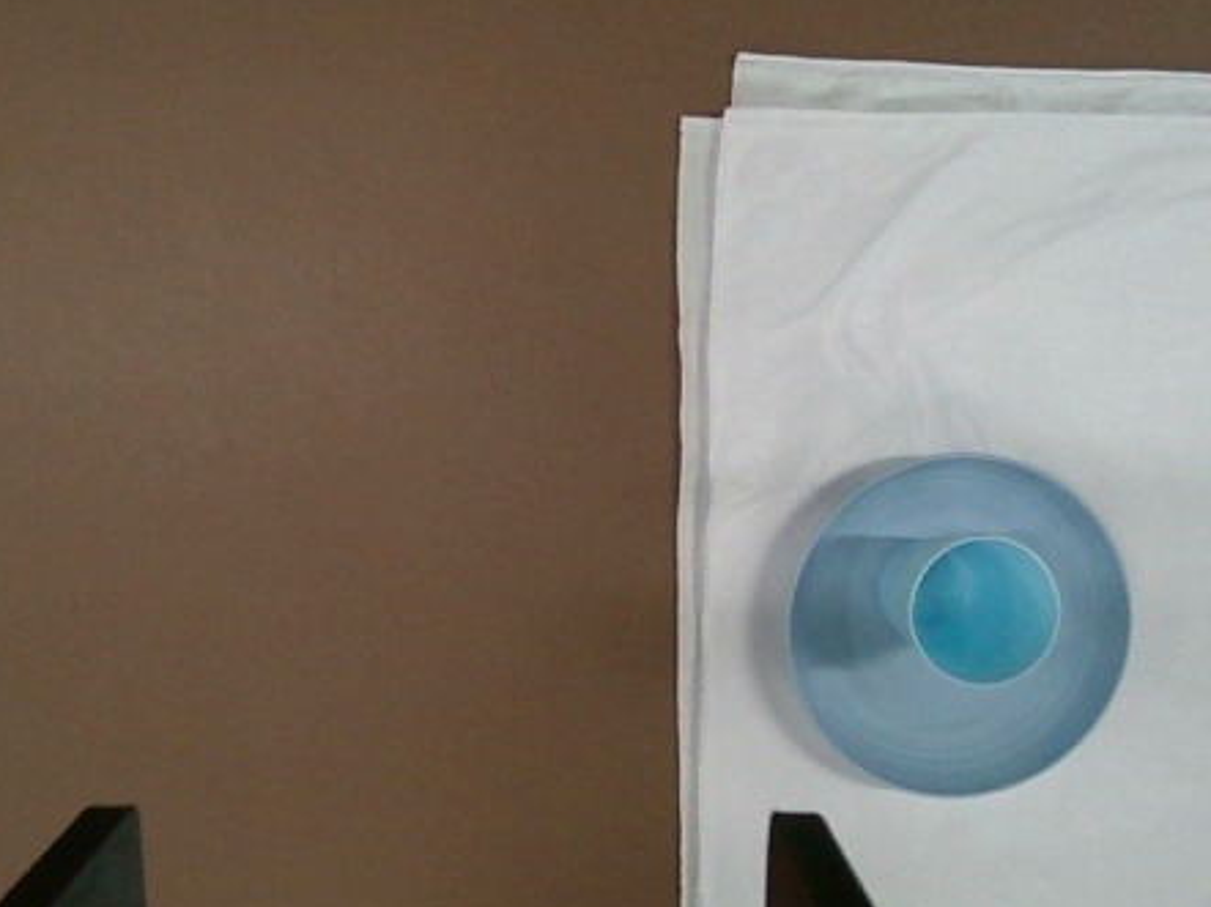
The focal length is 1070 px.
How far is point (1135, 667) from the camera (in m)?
0.624
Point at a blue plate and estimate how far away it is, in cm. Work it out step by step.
Position in the image: (930, 732)
Opposite edges: (837, 747), (1081, 503)
Size in the image = √((1081 - 837)² + (747 - 503)²) = 345 px
Real size ≈ 19.9 cm
Depth = focal length × real size / size in the image = 1070 × 19.9 / 345 = 61.7 cm
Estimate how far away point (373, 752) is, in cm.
62.8
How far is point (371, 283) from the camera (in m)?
0.606
